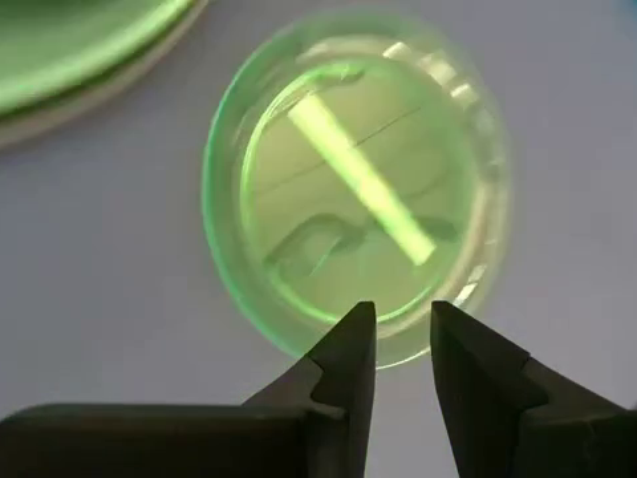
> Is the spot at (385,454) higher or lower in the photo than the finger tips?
The spot at (385,454) is lower in the photo.
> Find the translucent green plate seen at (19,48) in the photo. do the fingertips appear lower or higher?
In the photo, the fingertips appear lower than the translucent green plate seen at (19,48).
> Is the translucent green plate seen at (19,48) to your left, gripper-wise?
yes
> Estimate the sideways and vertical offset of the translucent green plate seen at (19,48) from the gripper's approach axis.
It's 9.4 cm to the left and 6.5 cm up in the gripper's frame.
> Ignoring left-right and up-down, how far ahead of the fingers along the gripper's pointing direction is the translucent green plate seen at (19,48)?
Close to 1.8 cm.
